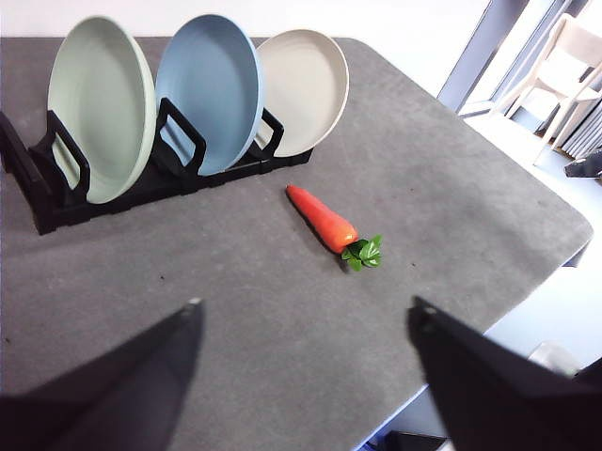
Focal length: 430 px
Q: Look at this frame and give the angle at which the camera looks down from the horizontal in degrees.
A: 42°
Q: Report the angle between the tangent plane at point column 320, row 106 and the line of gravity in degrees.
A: 33°
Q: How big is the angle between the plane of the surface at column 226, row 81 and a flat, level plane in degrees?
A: 73°
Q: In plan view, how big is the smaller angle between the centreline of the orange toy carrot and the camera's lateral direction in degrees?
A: 48°
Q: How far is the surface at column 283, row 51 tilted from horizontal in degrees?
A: 64°
